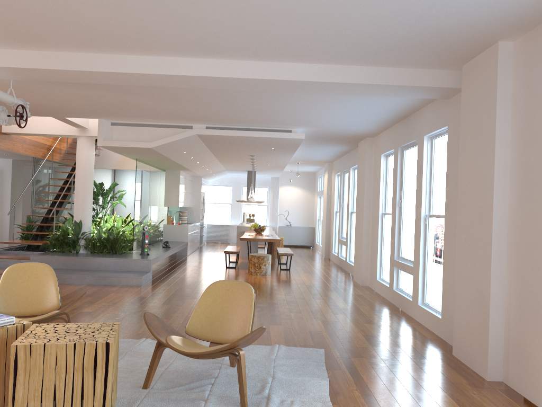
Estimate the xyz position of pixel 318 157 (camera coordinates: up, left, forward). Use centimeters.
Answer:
(118, -124, 1215)

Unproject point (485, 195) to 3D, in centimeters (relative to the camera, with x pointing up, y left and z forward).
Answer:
(7, -183, 401)

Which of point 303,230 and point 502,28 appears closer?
point 502,28

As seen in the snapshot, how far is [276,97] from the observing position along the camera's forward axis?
575cm

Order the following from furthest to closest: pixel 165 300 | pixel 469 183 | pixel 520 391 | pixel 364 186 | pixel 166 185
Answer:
pixel 166 185
pixel 364 186
pixel 165 300
pixel 469 183
pixel 520 391

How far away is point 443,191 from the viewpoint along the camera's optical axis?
553cm

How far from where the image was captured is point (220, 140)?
27.4 feet

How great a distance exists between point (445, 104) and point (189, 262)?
7.48 metres

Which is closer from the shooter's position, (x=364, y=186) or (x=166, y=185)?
(x=364, y=186)

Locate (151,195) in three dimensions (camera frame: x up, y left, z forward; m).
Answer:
(0.18, 2.82, 11.09)

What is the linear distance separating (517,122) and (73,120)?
22.9ft

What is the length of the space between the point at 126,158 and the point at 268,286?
6.98m

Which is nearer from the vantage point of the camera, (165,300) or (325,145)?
(165,300)

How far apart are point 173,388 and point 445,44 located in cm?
353

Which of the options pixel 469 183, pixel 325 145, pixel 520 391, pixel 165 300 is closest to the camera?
pixel 520 391

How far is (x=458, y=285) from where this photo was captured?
14.7ft

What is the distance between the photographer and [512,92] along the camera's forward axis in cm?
388

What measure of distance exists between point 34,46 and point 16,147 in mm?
5637

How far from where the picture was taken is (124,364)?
3.90m

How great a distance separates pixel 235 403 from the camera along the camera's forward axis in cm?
321

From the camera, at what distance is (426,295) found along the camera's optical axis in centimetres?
586

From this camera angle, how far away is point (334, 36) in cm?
391

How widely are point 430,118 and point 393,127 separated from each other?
5.29 ft
